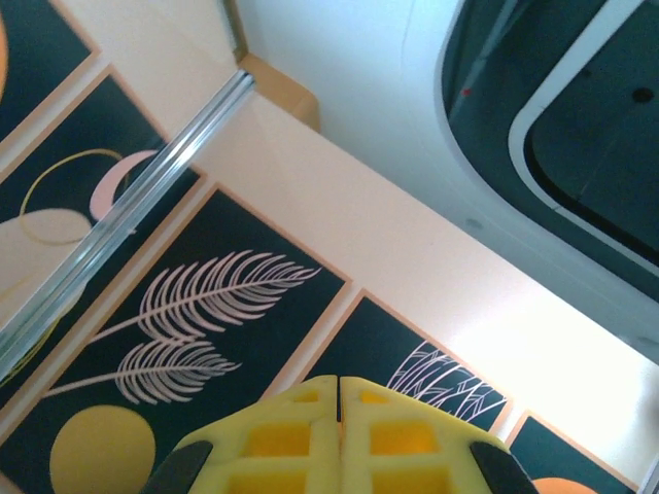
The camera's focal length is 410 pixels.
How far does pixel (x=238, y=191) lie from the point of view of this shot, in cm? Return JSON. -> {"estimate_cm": 78.7}
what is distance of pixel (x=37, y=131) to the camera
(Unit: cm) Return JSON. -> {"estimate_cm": 52.6}
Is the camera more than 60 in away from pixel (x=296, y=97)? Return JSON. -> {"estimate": true}
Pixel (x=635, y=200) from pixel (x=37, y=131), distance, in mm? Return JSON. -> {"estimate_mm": 2424}
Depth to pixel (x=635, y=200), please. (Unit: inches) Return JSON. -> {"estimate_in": 79.1}
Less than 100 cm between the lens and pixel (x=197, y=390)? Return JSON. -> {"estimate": true}
